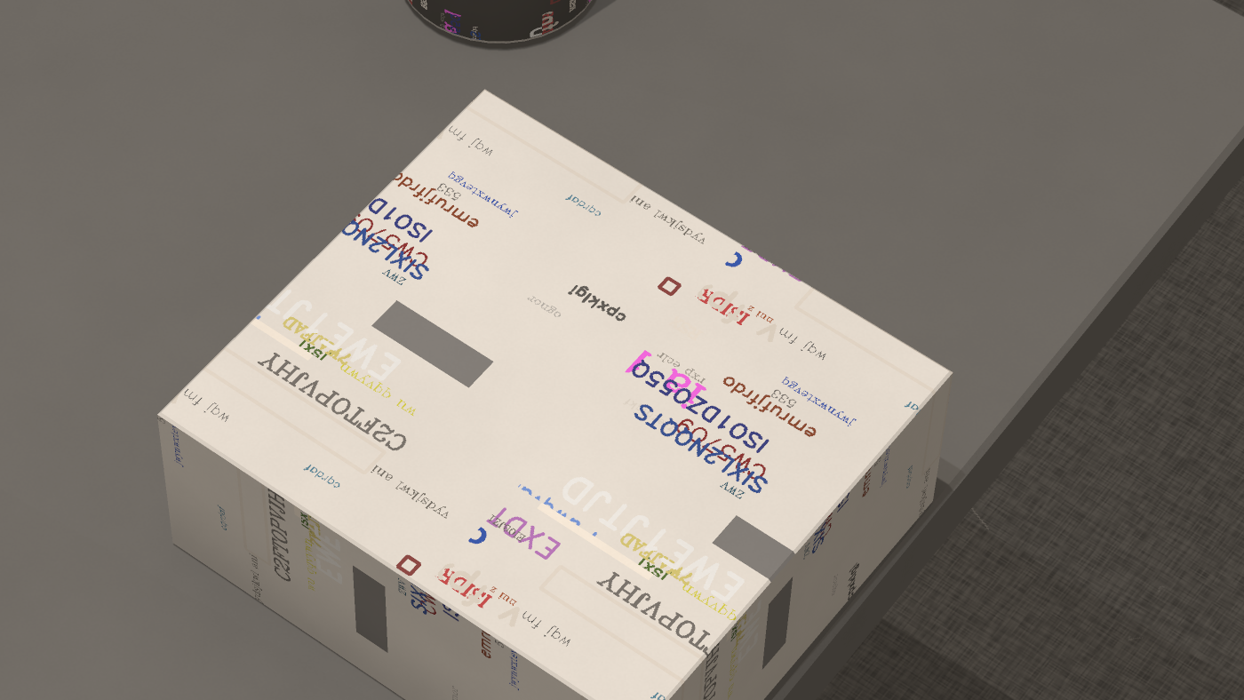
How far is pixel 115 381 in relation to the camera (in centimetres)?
119.6

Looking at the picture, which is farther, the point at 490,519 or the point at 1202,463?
the point at 1202,463

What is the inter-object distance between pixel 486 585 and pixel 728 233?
0.196 m

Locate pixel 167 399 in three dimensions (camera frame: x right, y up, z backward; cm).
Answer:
(-13.4, -1.5, -119.3)

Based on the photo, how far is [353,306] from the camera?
44.56 inches

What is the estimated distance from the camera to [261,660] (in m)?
1.141

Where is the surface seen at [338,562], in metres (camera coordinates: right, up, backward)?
(-0.077, -0.058, -1.101)

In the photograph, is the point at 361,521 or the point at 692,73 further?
the point at 692,73

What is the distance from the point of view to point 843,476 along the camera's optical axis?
3.617 ft

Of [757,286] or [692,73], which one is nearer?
[757,286]

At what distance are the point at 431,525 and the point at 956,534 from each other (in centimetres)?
103.7

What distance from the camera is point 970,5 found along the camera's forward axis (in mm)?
1289

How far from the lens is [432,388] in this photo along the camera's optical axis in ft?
3.662

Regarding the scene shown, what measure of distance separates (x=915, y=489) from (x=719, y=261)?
0.087 meters

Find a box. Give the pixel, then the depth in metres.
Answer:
[551,438], 1.107 metres

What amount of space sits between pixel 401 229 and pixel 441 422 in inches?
2.66

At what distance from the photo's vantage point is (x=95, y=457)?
118.0cm

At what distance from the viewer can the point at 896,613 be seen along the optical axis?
2072mm
